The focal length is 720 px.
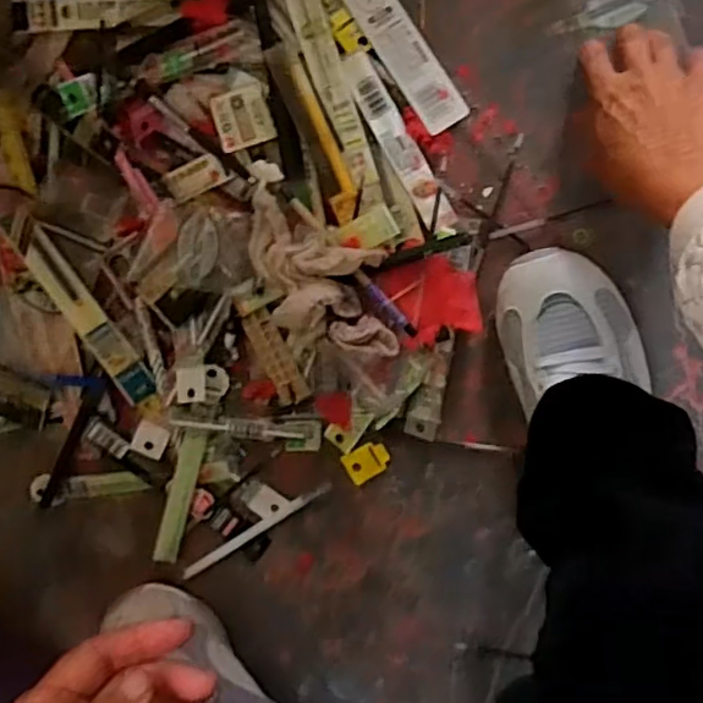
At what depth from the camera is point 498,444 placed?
1.902ft

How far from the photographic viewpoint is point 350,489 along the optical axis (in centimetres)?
60.5

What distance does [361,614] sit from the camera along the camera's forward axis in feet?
2.059

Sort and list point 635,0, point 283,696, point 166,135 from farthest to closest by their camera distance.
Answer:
point 283,696 > point 166,135 > point 635,0

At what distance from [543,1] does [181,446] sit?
448 mm

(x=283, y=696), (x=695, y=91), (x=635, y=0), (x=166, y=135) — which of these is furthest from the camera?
(x=283, y=696)

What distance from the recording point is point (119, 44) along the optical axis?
553 mm

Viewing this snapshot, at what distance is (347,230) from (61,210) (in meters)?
0.231

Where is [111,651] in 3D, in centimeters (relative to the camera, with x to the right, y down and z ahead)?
(-10.5, 13.1, 33.2)

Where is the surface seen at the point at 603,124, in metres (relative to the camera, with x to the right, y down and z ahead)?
(0.160, -0.144, 0.438)

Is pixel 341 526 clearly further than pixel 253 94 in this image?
Yes

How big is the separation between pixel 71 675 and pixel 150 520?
310 mm

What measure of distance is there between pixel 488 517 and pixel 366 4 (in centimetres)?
41.9

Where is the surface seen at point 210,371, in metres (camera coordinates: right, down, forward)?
(-0.113, 0.015, 0.587)

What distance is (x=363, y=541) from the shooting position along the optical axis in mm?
614

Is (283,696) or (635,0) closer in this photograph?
(635,0)

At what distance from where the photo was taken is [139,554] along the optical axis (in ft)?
2.058

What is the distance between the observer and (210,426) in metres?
0.597

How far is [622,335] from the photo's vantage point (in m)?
0.509

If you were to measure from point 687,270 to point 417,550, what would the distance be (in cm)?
34.9

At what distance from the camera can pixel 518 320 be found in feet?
1.684

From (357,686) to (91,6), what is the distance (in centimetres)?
59.5
